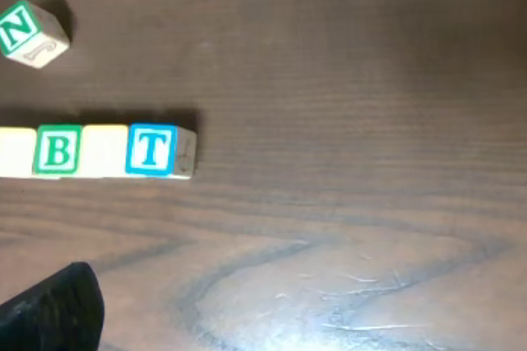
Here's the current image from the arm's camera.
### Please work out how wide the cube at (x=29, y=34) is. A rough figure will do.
0.04 metres

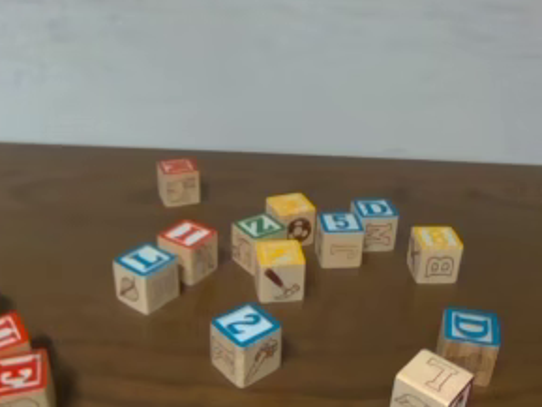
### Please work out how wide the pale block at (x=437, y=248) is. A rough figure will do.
0.04 metres

